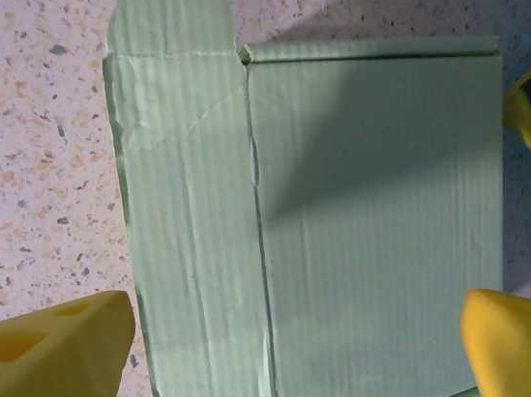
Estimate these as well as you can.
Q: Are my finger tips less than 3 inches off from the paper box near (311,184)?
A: yes
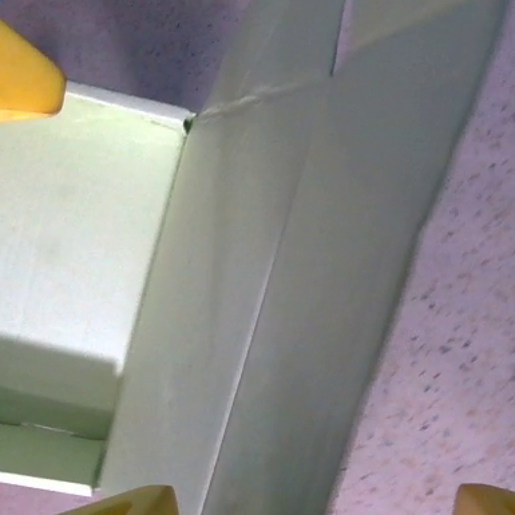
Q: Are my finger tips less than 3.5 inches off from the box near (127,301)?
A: no
